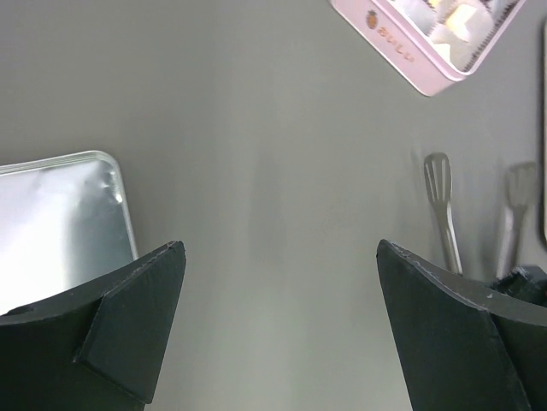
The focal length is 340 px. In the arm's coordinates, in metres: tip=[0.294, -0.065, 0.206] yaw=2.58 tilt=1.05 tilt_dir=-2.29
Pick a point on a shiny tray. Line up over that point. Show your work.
Shiny tray: at (67, 231)
Spot straight below the gripper: (232, 254)
Gap right in the picture: about -0.148 m
Gap up in the picture: about 0.019 m
Picture right, in the arm's axes = (cos(yaw), sin(yaw)) = (cos(2.58), sin(2.58)) = (-0.846, 0.533)
Picture up, in the arm's axes = (-sin(yaw), cos(yaw)) = (-0.533, -0.846)
Move = gap right * picture right + gap up * picture up = -0.148 * (-0.846, 0.533) + 0.019 * (-0.533, -0.846) = (0.115, -0.095) m
Target = tip + move = (0.294, -0.065) + (0.115, -0.095) = (0.409, -0.160) m
Distance to move = sqrt(0.115^2 + (-0.095)^2) = 0.149 m
Already lined up (within 0.02 m)? 0.149 >= 0.02, so no
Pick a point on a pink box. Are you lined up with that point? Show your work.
Pink box: at (386, 29)
Spot straight below the gripper: (232, 254)
Gap right in the picture: about 0.160 m
Gap up in the picture: about 0.246 m
Picture right, in the arm's axes = (cos(yaw), sin(yaw)) = (cos(2.58), sin(2.58)) = (-0.846, 0.533)
Picture up, in the arm's axes = (-sin(yaw), cos(yaw)) = (-0.533, -0.846)
Move = gap right * picture right + gap up * picture up = 0.160 * (-0.846, 0.533) + 0.246 * (-0.533, -0.846) = (-0.266, -0.123) m
Target = tip + move = (0.294, -0.065) + (-0.266, -0.123) = (0.028, -0.188) m
Distance to move = sqrt((-0.266)^2 + (-0.123)^2) = 0.293 m
Lined up (within 0.02 m)? 0.293 >= 0.02, so no
